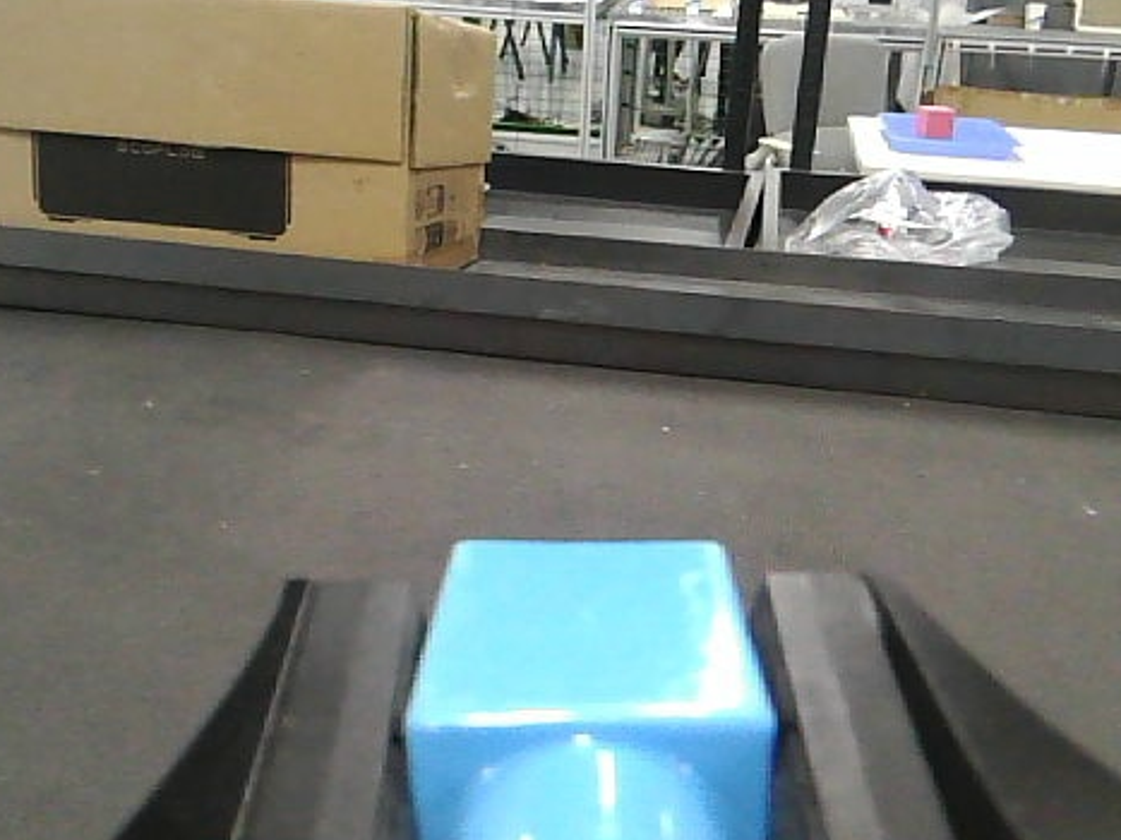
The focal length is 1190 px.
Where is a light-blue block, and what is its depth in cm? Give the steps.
Pixel: (591, 716)
Endpoints: (409, 750), (771, 750)
Apparent span = 771 − 409 = 362 px
Actual span ≈ 2.7 cm
Depth = focal length × actual span / apparent span = 1190 × 2.7 / 362 = 8.9 cm
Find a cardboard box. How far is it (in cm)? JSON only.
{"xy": [169, 116], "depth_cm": 102.9}
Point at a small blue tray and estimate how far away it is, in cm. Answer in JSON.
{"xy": [985, 140], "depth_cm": 216.3}
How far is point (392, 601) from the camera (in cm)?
10.6
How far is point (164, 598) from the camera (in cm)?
67.5
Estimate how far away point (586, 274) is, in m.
1.241
